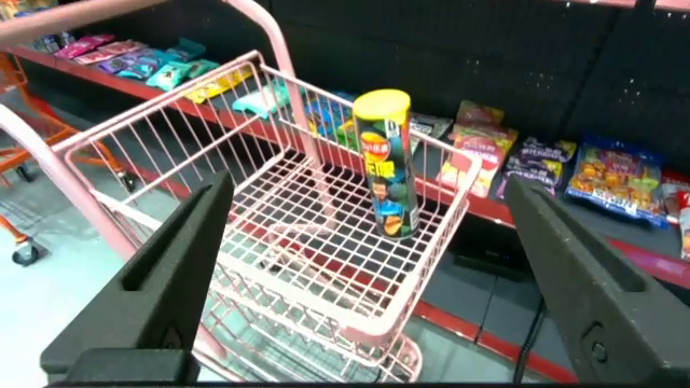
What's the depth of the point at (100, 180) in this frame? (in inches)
about 65.3in

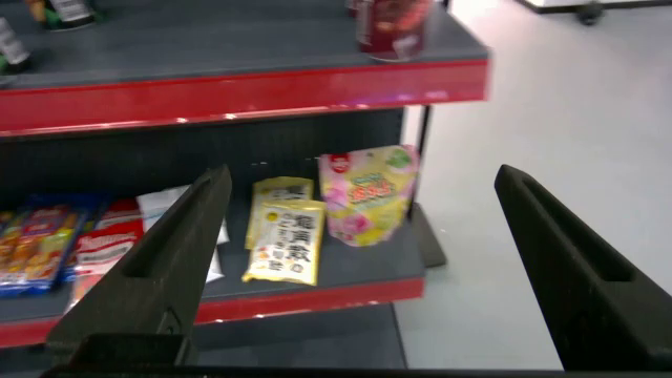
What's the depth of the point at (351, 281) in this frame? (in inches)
about 25.1in

